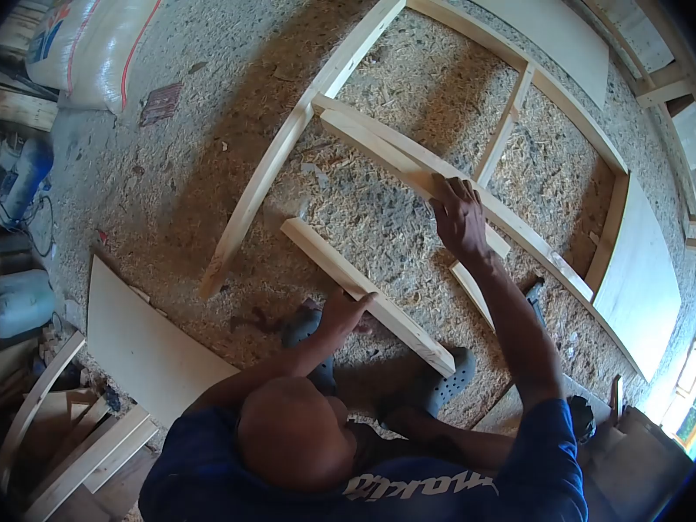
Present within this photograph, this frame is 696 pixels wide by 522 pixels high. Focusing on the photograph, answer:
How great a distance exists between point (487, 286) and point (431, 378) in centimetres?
29.4

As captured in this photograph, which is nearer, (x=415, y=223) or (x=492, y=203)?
(x=492, y=203)

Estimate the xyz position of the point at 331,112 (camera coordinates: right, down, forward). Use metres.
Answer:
(-0.028, -0.268, 0.427)

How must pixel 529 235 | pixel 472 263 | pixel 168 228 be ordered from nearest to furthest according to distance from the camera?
pixel 472 263 < pixel 529 235 < pixel 168 228

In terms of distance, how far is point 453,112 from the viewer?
0.539m

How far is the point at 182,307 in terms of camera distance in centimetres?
65.1

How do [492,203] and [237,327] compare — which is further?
[237,327]

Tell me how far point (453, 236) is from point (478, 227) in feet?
0.151

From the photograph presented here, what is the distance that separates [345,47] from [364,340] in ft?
2.193

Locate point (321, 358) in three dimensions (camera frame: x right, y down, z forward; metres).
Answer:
(-0.043, 0.162, 0.423)

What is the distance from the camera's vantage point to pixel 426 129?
54.7 centimetres

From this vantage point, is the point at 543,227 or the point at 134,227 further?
the point at 134,227

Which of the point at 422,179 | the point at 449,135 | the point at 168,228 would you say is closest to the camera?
the point at 422,179

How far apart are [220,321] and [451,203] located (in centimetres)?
61.0

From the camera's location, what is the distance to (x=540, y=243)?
1.620ft

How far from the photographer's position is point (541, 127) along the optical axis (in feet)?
1.726

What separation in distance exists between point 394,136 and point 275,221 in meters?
0.320

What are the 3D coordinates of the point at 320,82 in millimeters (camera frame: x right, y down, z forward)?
(-54, -369, 460)

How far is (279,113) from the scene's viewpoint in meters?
0.567

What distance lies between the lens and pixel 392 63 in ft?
1.747

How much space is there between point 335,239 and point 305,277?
0.111 meters

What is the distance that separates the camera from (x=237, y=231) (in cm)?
52.8

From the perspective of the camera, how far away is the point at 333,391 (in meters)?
0.550
